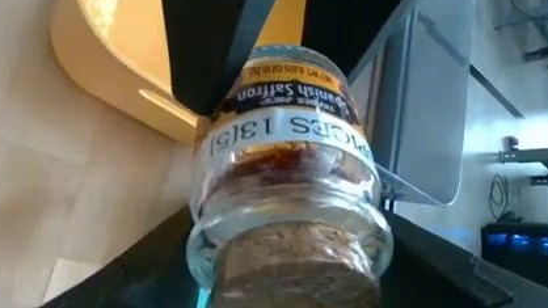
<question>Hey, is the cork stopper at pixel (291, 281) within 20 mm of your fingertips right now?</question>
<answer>No.</answer>
